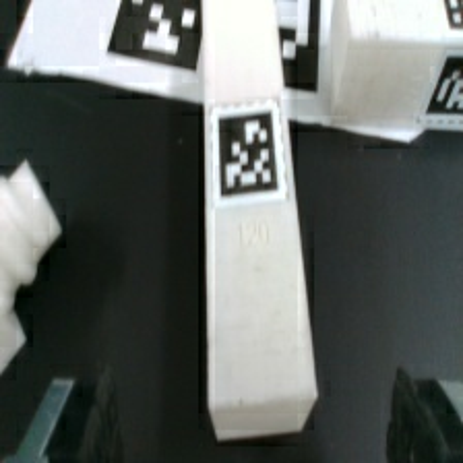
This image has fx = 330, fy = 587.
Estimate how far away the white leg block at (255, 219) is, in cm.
10.9
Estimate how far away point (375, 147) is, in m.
0.149
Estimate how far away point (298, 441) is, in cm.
11.5
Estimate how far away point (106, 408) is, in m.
0.078
